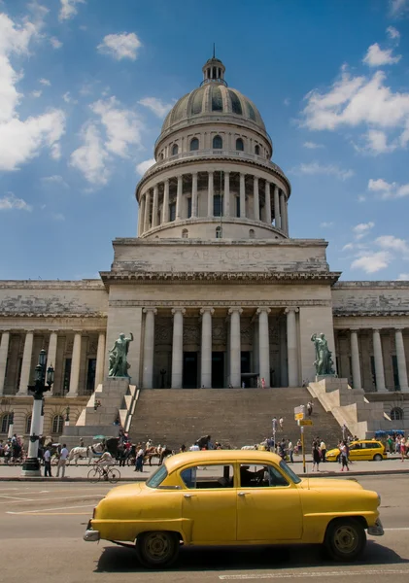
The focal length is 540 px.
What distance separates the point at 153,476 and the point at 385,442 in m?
27.6

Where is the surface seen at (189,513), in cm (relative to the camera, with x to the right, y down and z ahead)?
(-21, 313, 759)

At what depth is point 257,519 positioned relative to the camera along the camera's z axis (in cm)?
760

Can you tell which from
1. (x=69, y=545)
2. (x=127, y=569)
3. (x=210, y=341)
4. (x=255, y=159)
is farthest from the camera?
(x=255, y=159)

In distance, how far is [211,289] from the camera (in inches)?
1876

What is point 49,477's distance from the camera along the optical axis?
21.9 m

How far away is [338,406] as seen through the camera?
36156mm

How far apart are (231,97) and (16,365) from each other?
43692 millimetres

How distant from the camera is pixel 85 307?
173ft

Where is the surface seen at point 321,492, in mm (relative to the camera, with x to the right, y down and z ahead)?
(1713, 2948, 7914)

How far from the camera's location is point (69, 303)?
53031mm

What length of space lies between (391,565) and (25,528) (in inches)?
265

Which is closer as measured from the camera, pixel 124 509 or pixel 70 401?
pixel 124 509

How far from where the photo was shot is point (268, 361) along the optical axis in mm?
46375

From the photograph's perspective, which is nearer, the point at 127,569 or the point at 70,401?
the point at 127,569

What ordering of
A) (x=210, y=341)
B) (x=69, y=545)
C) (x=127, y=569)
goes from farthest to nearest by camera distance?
(x=210, y=341) > (x=69, y=545) > (x=127, y=569)

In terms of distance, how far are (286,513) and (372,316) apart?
4749 cm

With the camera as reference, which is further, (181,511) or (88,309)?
(88,309)

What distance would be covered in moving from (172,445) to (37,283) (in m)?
28.5

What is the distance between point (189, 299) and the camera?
47312 mm

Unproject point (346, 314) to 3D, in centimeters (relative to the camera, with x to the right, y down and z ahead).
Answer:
(1386, 223, 5262)

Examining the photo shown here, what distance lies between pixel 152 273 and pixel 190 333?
7367 mm

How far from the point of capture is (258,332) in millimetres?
48500
